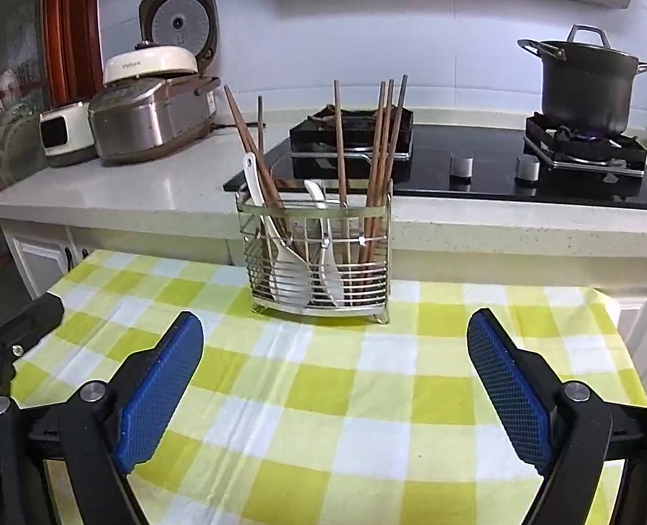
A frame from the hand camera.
Is the yellow-and-white checked tablecloth located at (333, 410) nearer to the point the photo was taken from than the black hob located at (483, 177)? (Y/N)
Y

Give me the range from the camera to pixel (155, 17).
805 mm

Can you tell how far pixel (448, 47) is from the camera?
771 mm

How far into the scene is the dark pot located at (585, 81), counting from the camera?
447 mm

For this image, is the camera closer to pixel (464, 319) or not, when compared with pixel (566, 171)? (Y/N)
Y

Tell me how far into the scene pixel (353, 251) sits, measured from the camera.
358 mm

Depth-wise, pixel (127, 370) or pixel (275, 65): which comes first?
Pixel (127, 370)

How far is it from the yellow-and-white checked tablecloth located at (333, 410) over to the dark pot located at (585, 81)?
619 mm

